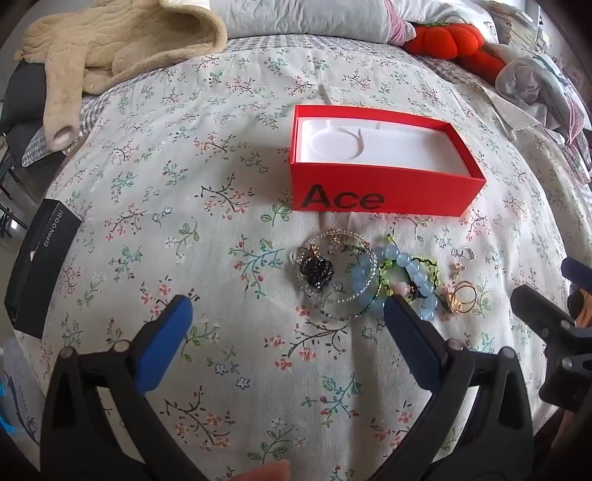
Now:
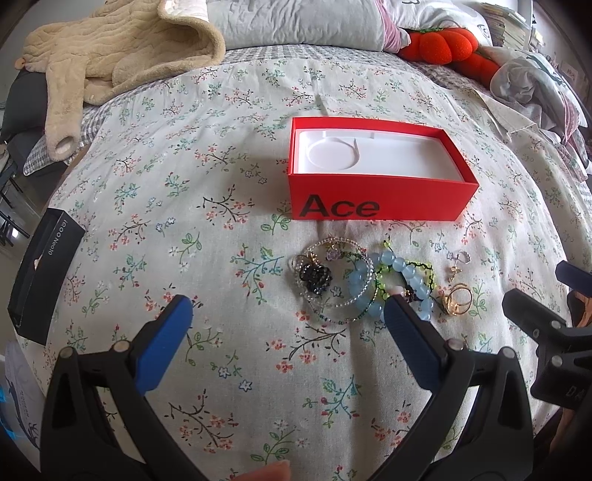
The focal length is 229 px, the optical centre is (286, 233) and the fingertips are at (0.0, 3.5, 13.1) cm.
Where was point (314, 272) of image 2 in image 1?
[316, 266]
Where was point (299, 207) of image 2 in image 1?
[301, 197]
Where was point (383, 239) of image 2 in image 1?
[387, 233]
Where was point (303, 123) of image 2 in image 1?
[306, 111]
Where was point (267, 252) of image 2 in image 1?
[267, 244]
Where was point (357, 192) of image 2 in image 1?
[361, 183]
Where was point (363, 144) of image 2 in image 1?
[368, 134]
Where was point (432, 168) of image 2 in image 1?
[438, 161]
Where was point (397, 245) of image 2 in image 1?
[401, 239]
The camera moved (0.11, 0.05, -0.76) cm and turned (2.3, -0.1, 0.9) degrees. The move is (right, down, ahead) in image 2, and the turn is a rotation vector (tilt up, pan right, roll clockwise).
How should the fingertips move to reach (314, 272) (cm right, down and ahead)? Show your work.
Same point in image 1: (316, 266)
Lens distortion: small
Corrected for the turn = (316, 266) rotated by (-2.3, 0.1, -0.9) degrees = (317, 275)
Disparity in x = 317 - 314 = 3 px, too small to triangulate
Depth by eye ≈ 17.8 cm
Right of the camera = (x - centre x) · depth / focal length = (314 - 286) · 17.8 / 229 = 2.2 cm
Down from the camera = (y - centre y) · depth / focal length = (272 - 233) · 17.8 / 229 = 3.0 cm
From the fingertips = (right, down, depth) - fingertips = (2.2, 3.0, 17.8) - (0.0, 3.5, 13.1) = (2.2, -0.5, 4.7) cm
Between the fingers? no
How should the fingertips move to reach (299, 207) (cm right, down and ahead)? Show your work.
Same point in image 1: (301, 197)
Lens distortion: small
Corrected for the turn = (301, 197) rotated by (-2.3, 0.1, -0.9) degrees = (301, 206)
Disparity in x = 301 - 299 = 2 px, too small to triangulate
Depth by eye ≈ 19.8 cm
Right of the camera = (x - centre x) · depth / focal length = (299 - 286) · 19.8 / 229 = 1.1 cm
Down from the camera = (y - centre y) · depth / focal length = (207 - 233) · 19.8 / 229 = -2.2 cm
From the fingertips = (right, down, depth) - fingertips = (1.1, -2.2, 19.8) - (0.0, 3.5, 13.1) = (1.1, -5.7, 6.7) cm
Between the fingers? no
